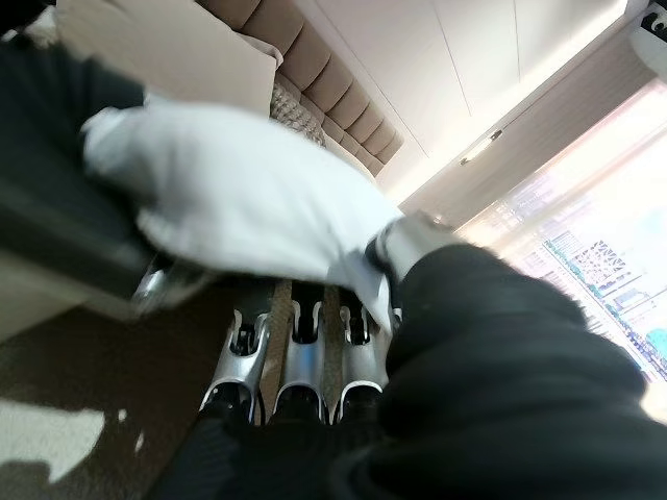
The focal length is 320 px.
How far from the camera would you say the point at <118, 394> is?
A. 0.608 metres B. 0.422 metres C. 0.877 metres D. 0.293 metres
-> D
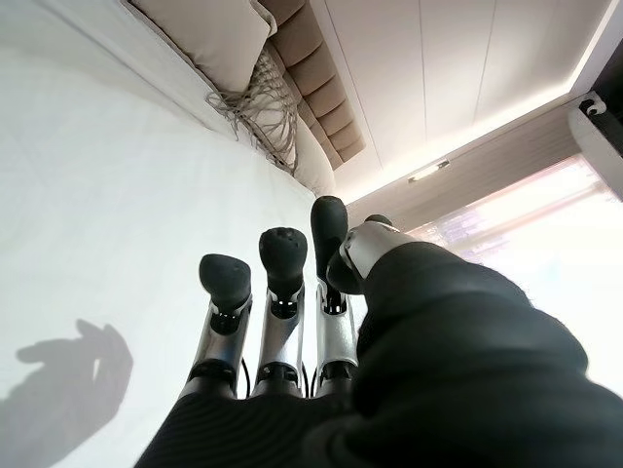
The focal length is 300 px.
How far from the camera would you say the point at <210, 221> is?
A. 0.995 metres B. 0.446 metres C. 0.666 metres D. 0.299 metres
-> B
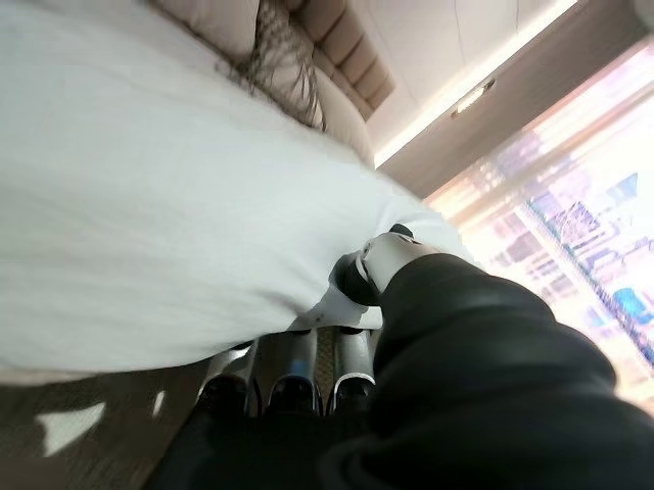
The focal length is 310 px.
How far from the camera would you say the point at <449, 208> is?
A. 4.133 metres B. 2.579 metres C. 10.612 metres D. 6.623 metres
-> B
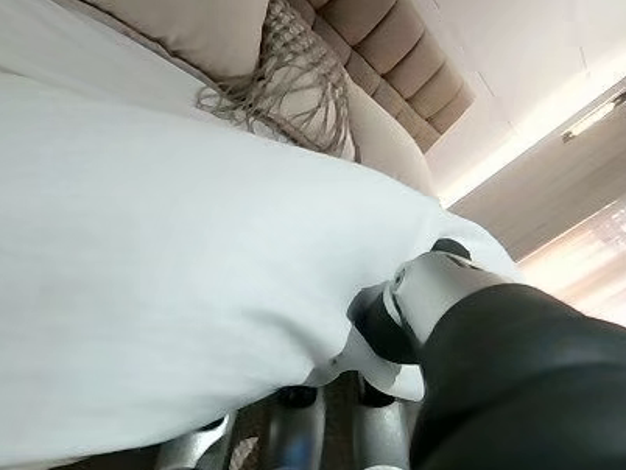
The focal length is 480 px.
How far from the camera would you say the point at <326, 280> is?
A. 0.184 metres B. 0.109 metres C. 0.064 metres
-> B
